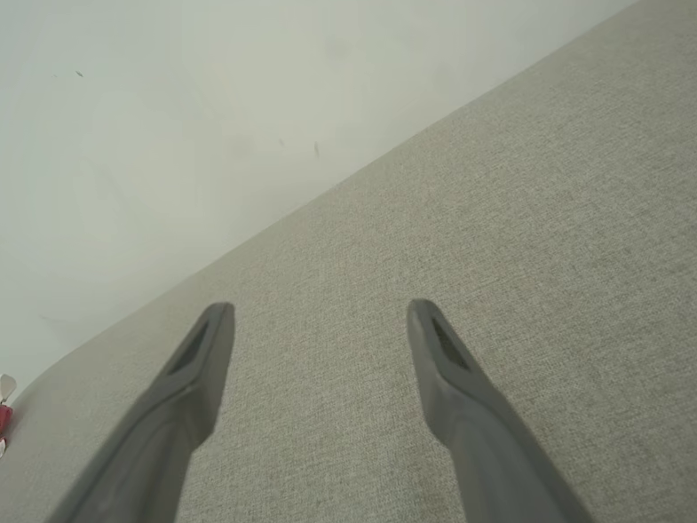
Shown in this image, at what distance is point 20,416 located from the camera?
1.605 ft

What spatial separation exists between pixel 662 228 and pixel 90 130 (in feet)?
2.076

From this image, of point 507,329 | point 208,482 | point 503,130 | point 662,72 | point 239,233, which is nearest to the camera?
point 507,329

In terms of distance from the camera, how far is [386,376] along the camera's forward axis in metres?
0.211

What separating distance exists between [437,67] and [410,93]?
41mm

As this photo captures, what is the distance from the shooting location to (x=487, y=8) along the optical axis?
1.653ft

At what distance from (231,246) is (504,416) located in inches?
24.76

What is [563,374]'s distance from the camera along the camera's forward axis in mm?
166

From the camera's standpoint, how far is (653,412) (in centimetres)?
14.0

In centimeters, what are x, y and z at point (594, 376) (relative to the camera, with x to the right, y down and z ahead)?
(9.1, 4.3, 15.9)

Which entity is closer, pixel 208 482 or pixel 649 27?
pixel 208 482

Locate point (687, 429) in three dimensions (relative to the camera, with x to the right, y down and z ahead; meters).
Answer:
(0.107, 0.053, 0.132)

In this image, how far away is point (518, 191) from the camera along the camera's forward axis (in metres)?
0.255

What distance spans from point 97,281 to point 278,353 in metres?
0.569

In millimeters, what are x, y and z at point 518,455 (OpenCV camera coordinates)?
(27, 31, 67)

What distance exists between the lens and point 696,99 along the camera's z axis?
232 mm

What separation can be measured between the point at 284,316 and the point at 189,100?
384 millimetres

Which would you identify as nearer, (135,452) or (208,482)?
(135,452)

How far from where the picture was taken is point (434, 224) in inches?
10.89

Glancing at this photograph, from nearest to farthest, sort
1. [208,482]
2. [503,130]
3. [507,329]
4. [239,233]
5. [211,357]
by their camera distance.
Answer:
1. [211,357]
2. [507,329]
3. [208,482]
4. [503,130]
5. [239,233]

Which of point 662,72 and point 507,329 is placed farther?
point 662,72

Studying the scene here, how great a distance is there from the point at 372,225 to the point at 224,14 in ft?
1.153

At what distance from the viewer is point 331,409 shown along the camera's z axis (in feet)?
0.708
